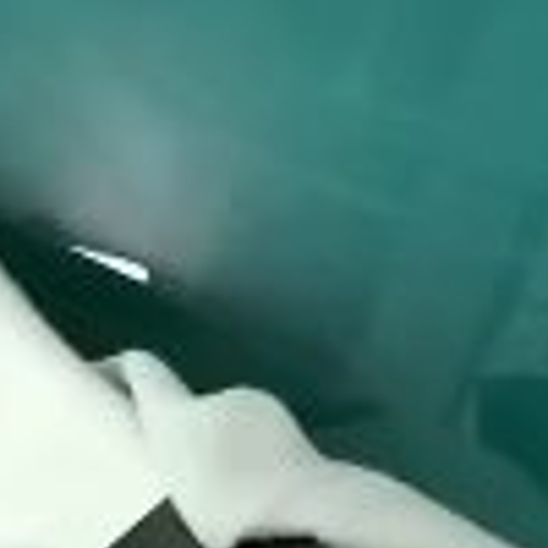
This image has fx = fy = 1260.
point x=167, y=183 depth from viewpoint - 26.7 cm
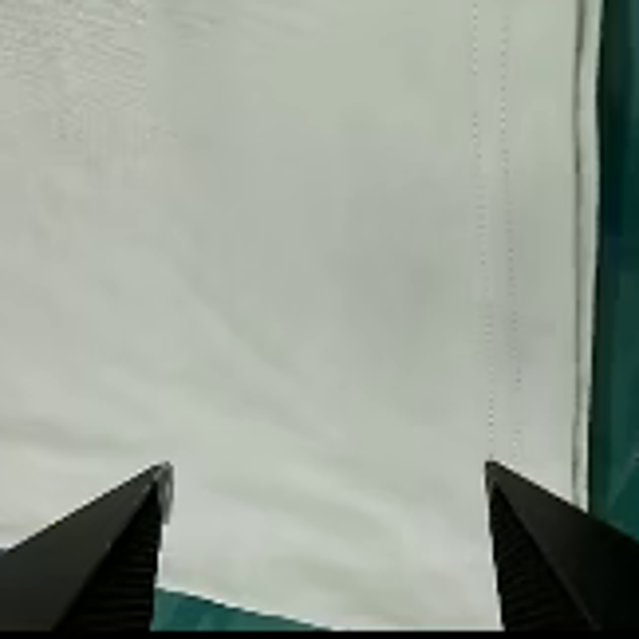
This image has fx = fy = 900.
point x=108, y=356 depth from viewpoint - 27.7 cm
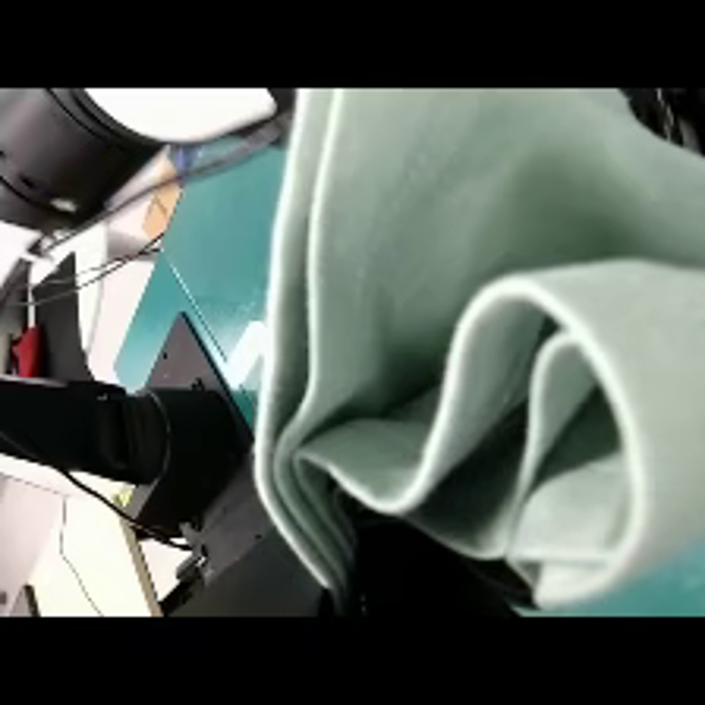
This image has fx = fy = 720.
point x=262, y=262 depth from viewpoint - 61.7 cm
